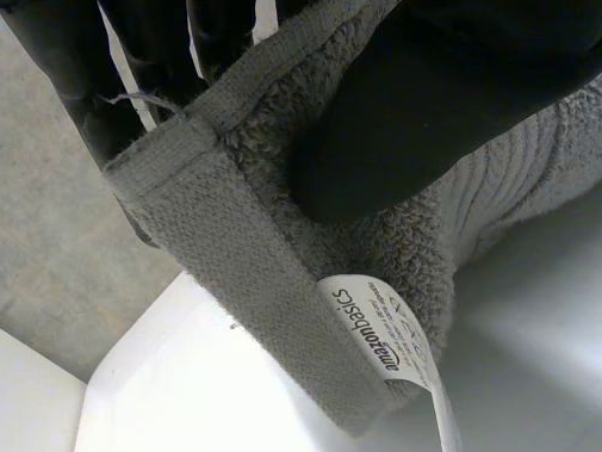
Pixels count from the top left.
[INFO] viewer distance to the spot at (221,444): 34.9cm
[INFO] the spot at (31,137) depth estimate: 55.5cm
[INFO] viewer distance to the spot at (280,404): 33.9cm
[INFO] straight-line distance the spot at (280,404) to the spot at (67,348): 40.4cm
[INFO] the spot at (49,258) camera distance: 58.5cm
